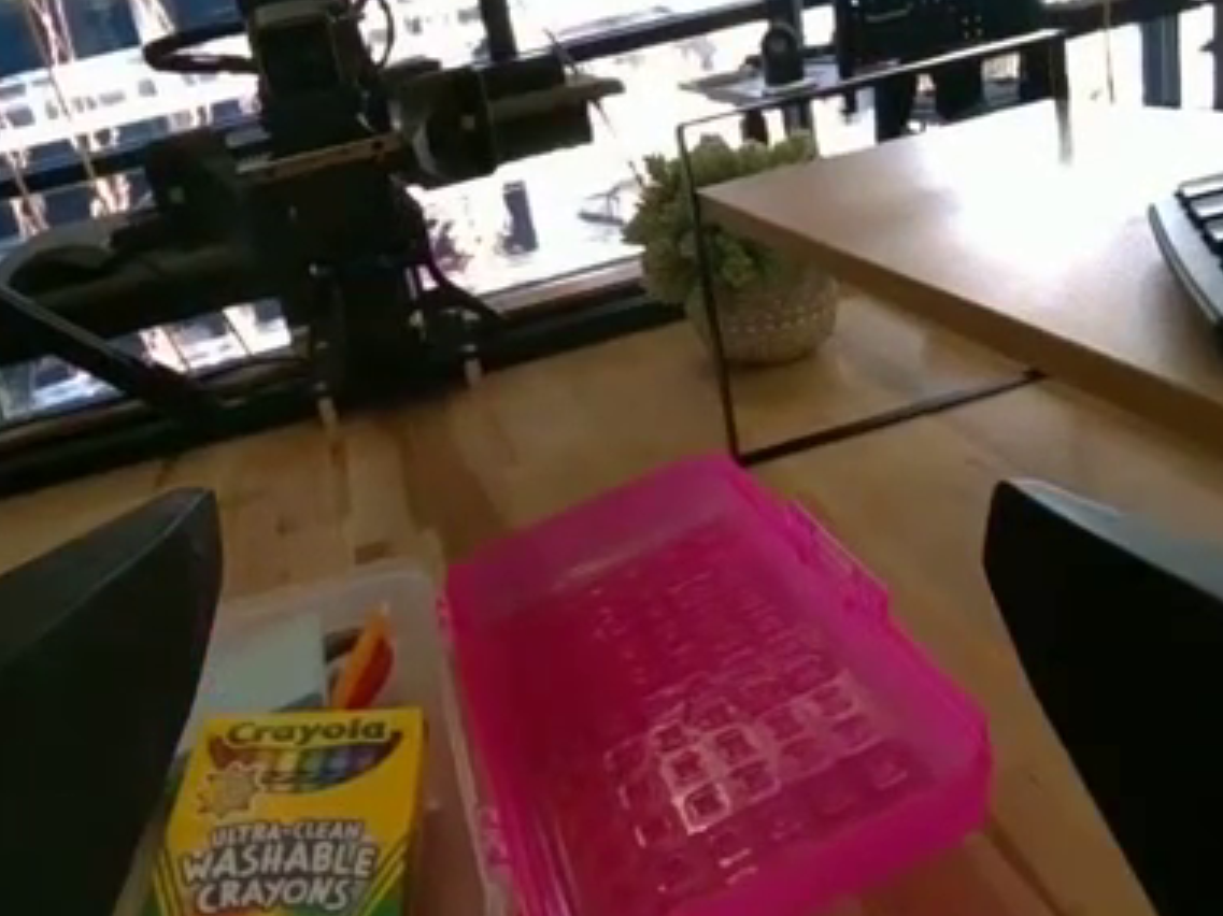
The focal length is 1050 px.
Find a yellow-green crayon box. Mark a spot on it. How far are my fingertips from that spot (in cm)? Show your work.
Where the fingertips would meet: pixel (617, 528), depth: about 10.9 cm
Yellow-green crayon box: pixel (288, 843), depth: about 29.3 cm
Forward = object depth - fingertip depth = 29.3 - 10.9 = 18.4 cm
Right of the fingertips: about -7.4 cm
Down from the fingertips: about 12.0 cm
Total distance = sqrt(forward^2 + right^2 + down^2) = sqrt(18.4^2 + (-7.4)^2 + 12.0^2) = 23.2 cm
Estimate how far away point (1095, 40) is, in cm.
276.0
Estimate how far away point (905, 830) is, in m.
0.28
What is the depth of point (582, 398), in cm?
70.0
